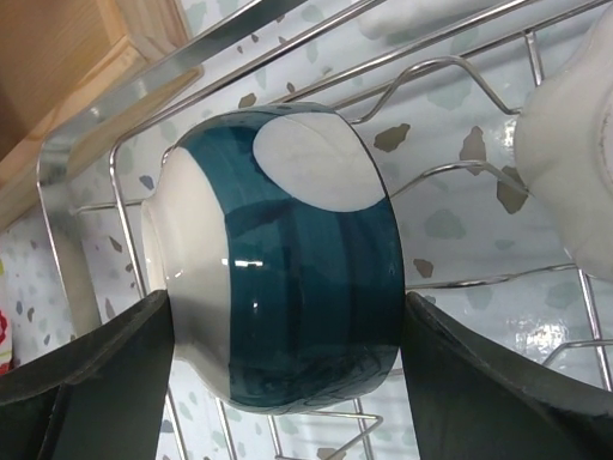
### what's the gap in depth from point (x=356, y=137) to point (x=110, y=268)
227 millimetres.

### what's the gap in depth from point (x=237, y=352) to point (x=56, y=82)
247 millimetres.

### what's the gap in depth from point (x=511, y=207) to point (x=34, y=174)
132 millimetres.

### please estimate depth for point (x=287, y=173)
126 millimetres.

### What is the distance between point (x=287, y=173) and point (x=110, y=268), measured point to point?
291 millimetres.

### How much distance lies between point (x=356, y=137) and point (x=56, y=82), point to point?
322 millimetres.

